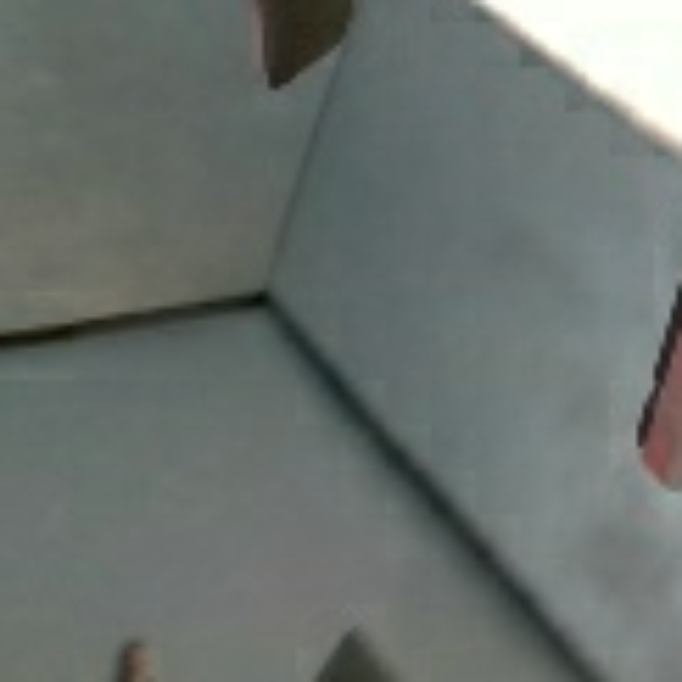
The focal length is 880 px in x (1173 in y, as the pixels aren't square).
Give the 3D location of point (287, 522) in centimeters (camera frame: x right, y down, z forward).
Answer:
(-2.4, 6.3, 40.8)

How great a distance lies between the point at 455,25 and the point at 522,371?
0.644 ft

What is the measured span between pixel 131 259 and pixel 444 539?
0.195 metres

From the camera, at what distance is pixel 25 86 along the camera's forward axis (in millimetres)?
440

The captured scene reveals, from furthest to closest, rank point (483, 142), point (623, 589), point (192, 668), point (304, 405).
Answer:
1. point (483, 142)
2. point (304, 405)
3. point (623, 589)
4. point (192, 668)

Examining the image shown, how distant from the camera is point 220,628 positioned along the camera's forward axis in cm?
35.0

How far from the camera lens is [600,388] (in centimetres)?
43.7

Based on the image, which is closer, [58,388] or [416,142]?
[58,388]

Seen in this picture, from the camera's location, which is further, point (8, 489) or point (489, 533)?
point (489, 533)

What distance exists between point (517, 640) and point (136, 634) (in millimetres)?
173

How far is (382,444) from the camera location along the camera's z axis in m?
0.473

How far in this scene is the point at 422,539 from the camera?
43.0 cm

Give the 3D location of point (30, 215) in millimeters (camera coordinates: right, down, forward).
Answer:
(-148, -45, 435)

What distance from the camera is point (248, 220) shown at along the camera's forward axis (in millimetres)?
522

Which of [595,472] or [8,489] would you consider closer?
[8,489]

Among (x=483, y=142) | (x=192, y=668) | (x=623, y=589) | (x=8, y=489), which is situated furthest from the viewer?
(x=483, y=142)

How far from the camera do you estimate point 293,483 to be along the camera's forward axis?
428 millimetres

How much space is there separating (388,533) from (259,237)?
16.9 centimetres

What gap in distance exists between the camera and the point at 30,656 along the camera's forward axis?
1.031ft

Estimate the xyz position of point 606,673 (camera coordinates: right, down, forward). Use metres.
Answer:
(0.120, 0.113, 0.384)

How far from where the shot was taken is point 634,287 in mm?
454

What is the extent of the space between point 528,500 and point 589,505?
0.099 feet

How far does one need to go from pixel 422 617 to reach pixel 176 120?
0.247 m
